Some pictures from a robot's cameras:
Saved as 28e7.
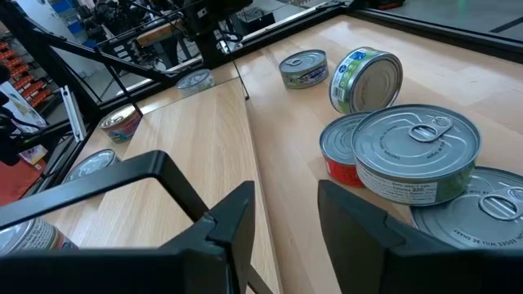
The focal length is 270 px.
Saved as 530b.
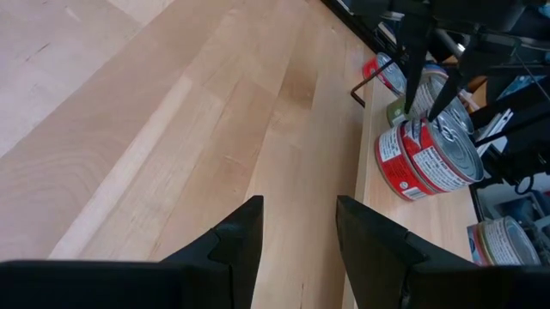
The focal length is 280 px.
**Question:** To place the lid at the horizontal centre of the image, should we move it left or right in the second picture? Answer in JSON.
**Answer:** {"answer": "left"}

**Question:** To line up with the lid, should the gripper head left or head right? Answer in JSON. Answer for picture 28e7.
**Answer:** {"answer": "right"}

